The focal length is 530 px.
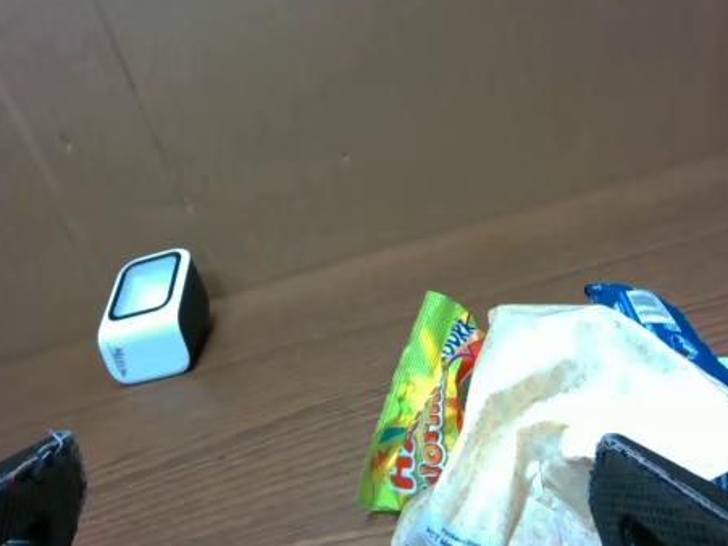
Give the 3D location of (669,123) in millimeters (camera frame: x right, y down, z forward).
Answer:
(340, -167, 600)

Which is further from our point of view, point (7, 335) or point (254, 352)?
point (7, 335)

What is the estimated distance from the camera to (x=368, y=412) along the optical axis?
1.265ft

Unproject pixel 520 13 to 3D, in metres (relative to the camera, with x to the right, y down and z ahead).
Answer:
(0.159, -0.265, 0.540)

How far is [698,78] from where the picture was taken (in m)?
0.582

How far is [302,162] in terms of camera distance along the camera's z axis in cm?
59.1

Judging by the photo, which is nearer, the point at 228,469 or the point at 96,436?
the point at 228,469

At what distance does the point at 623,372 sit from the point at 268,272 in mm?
457

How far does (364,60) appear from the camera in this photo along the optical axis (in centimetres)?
54.9

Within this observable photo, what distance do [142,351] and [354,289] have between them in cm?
22.2

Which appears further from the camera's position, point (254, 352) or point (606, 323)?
point (254, 352)

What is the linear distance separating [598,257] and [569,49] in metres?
0.233

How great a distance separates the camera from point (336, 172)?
59.8cm

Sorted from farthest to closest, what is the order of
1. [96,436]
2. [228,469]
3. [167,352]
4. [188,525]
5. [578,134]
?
[578,134], [167,352], [96,436], [228,469], [188,525]

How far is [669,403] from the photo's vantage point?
0.240 metres

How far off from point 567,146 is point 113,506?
56.7cm

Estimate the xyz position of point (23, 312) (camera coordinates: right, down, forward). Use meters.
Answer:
(-0.441, 0.051, 0.649)

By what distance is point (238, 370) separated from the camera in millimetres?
485

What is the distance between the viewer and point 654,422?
0.761 feet

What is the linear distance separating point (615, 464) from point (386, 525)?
0.778ft

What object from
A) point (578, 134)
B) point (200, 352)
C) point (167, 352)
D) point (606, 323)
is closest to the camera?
point (606, 323)

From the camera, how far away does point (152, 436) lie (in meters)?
0.430

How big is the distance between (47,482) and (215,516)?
0.947ft
